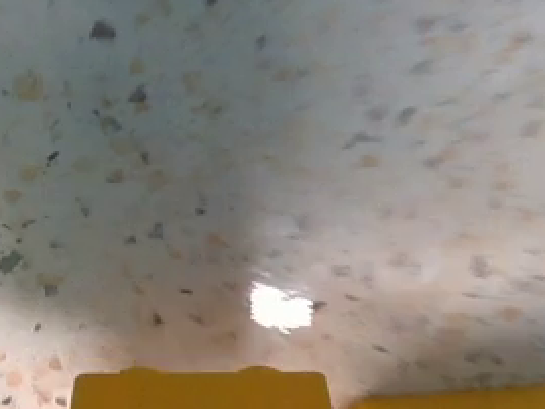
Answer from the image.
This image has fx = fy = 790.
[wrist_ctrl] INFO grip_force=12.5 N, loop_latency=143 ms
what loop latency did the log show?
The loop latency was 143 ms.
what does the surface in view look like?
It's a pale, shiny, speckled surface with grey and tan flecks, like terrazzo.
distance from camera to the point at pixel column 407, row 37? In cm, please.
The point at pixel column 407, row 37 sits about 10.5 cm away.
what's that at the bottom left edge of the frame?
a yellow part with two low bumps on top, probably a gripper finger
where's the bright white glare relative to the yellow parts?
The glare is on the speckled surface, just above the left yellow part in the picture.
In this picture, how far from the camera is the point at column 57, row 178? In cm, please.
10.4 cm, roughly.
